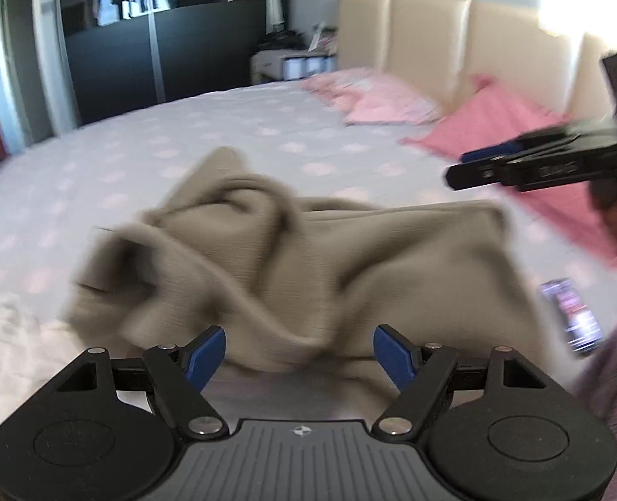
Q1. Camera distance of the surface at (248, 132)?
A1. 988 millimetres.

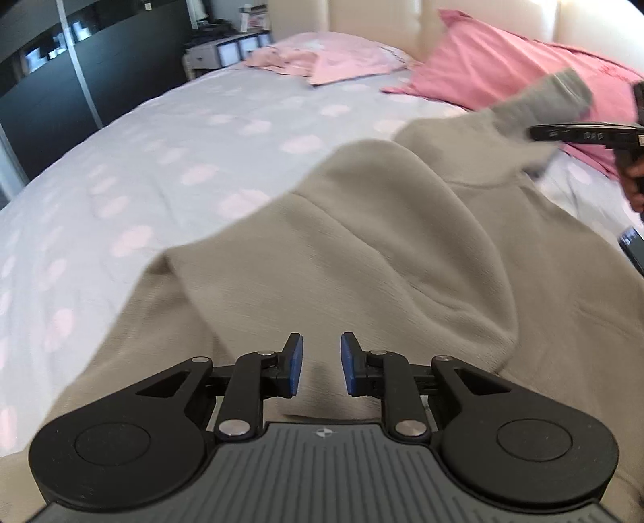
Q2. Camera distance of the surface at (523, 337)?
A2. 228 millimetres.

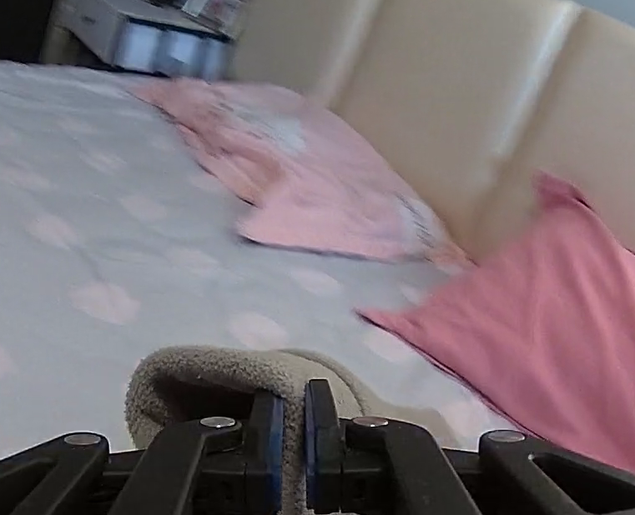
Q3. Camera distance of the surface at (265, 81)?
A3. 1570 millimetres.

